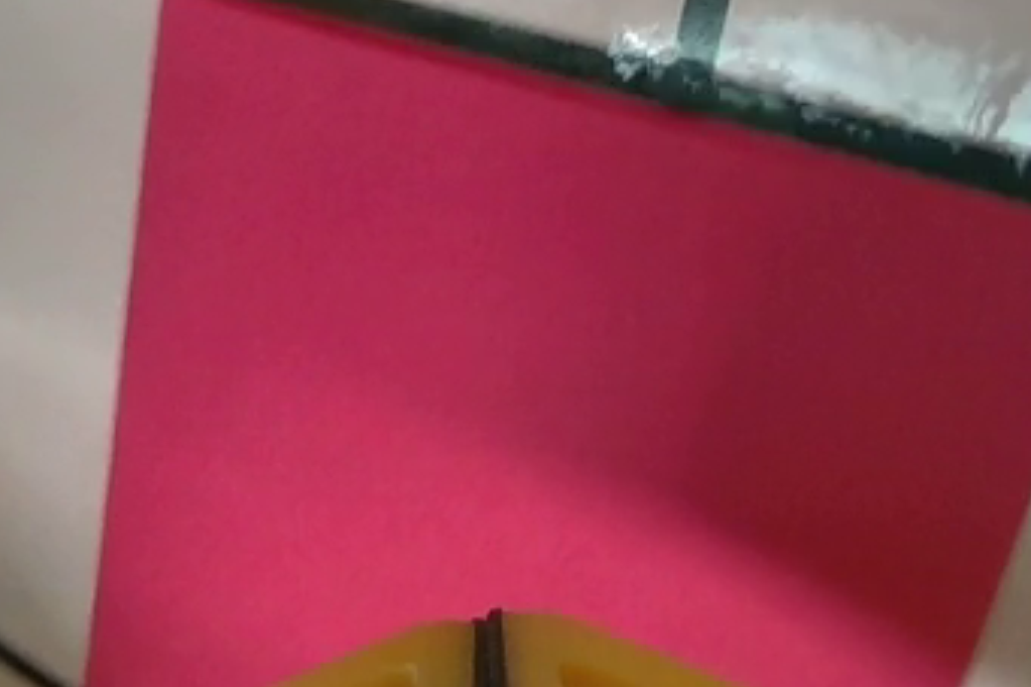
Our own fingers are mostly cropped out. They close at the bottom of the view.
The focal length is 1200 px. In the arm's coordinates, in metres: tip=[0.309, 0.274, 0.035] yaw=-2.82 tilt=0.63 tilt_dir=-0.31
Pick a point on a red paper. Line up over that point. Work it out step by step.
Red paper: at (488, 334)
Going straight down, the gripper lands at: (623, 572)
Gap right in the image ≈ -0.014 m
Gap up in the image ≈ 0.022 m
Image right, in the arm's axes = (cos(yaw), sin(yaw)) = (cos(-2.82), sin(-2.82)) = (-0.949, -0.316)
Image up, in the arm's axes = (-sin(yaw), cos(yaw)) = (0.316, -0.949)
Move = gap right × image right + gap up × image up = -0.014 × (-0.949, -0.316) + 0.022 × (0.316, -0.949) = (0.020, -0.016) m
New position = tip + move = (0.309, 0.274) + (0.020, -0.016) = (0.329, 0.258) m
Length of the move = √(0.020² + (-0.016)²) = 0.026 m
Lined up to begin with (within 0.02 m)? 0.026 ≥ 0.02, so no
